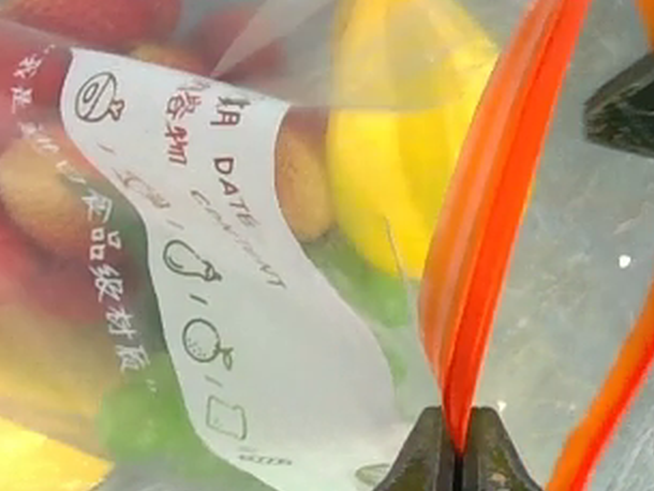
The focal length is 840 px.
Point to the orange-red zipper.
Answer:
(492, 226)

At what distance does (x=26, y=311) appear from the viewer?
0.257 meters

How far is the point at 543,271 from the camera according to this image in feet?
1.284

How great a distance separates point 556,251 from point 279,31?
0.528ft

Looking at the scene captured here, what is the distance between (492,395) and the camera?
1.259 ft

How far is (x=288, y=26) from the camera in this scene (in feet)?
1.163

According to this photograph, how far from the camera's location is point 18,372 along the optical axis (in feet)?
0.851

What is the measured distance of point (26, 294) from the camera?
0.847ft

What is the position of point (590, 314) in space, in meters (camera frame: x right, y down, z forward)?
(0.130, 0.034, 0.400)

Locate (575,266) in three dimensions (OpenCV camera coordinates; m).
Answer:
(0.121, 0.010, 0.397)

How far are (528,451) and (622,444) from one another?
0.057m

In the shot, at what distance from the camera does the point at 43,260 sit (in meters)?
0.259

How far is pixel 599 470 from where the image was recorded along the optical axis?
0.404m

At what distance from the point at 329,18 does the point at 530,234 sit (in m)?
0.132
